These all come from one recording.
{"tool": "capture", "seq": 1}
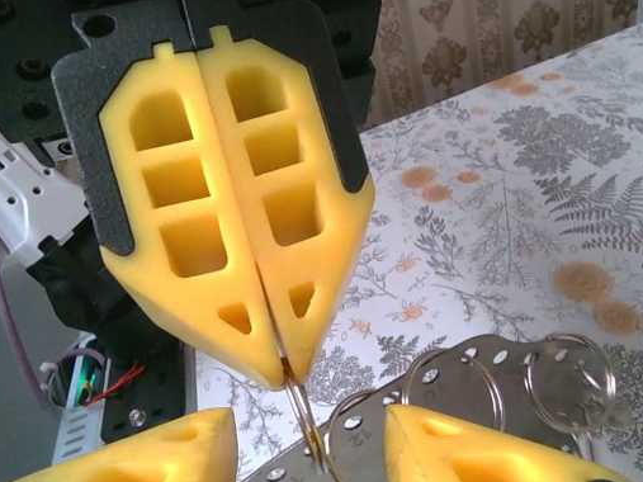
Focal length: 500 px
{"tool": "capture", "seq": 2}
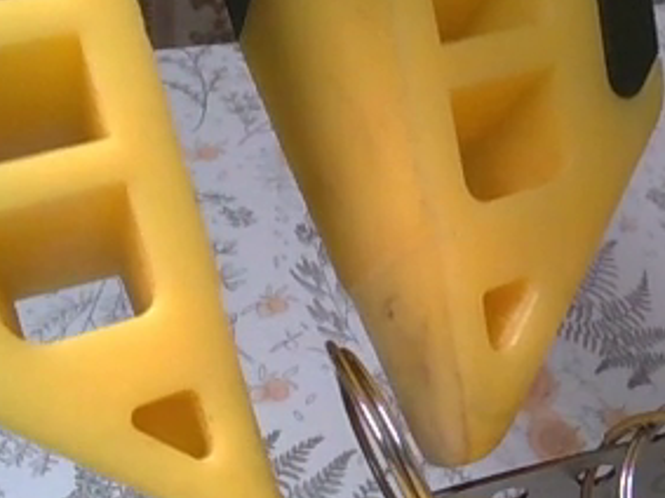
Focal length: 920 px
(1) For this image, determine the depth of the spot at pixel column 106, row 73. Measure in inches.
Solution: around 2.6 inches
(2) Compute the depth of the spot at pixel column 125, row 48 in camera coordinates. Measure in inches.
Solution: around 2.6 inches
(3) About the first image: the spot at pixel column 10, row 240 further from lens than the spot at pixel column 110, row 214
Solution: yes
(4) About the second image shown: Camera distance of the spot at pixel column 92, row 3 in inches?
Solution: around 2.5 inches
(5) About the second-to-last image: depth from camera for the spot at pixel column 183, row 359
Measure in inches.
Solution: around 17.4 inches
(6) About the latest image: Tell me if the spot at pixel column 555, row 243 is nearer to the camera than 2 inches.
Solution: no
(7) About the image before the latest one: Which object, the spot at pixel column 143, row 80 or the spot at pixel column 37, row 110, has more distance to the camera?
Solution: the spot at pixel column 37, row 110
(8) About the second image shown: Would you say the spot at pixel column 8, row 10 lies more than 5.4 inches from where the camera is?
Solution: no
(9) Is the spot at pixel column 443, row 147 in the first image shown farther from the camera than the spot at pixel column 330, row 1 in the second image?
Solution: yes
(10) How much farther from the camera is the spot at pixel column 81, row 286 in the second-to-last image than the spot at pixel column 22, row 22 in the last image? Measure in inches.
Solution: 12.0 inches
